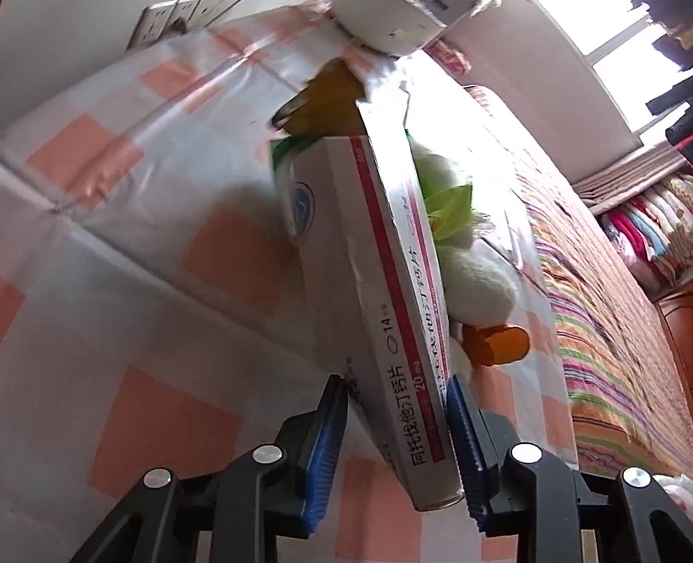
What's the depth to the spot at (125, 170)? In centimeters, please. 17.7 cm
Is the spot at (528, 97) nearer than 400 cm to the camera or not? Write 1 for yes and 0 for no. 1
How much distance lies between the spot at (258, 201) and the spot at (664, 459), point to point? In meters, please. 1.048 m
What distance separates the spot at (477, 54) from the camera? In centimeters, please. 210.0 cm
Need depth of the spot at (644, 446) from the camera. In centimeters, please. 50.3 cm
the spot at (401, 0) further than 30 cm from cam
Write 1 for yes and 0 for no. 1
